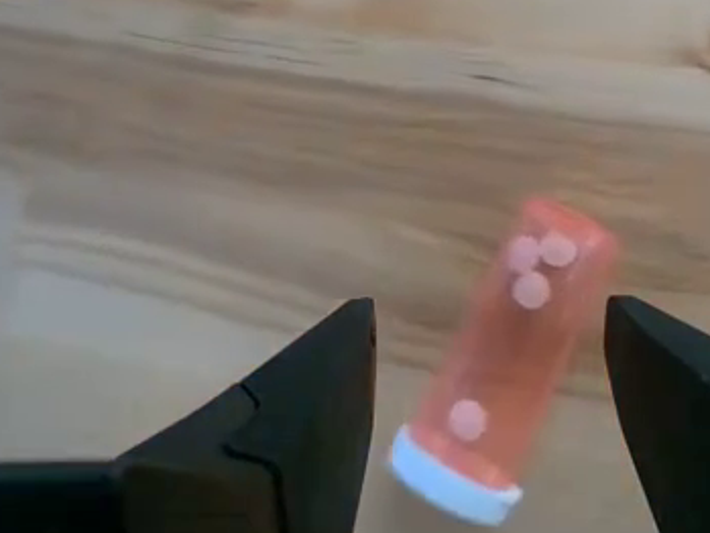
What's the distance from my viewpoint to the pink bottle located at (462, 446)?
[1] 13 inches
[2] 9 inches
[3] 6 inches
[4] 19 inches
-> 3
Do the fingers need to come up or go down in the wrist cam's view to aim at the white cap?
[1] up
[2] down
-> 2
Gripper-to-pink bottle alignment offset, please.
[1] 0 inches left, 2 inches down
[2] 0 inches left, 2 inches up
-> 1
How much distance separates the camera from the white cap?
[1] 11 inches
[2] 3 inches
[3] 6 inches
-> 3
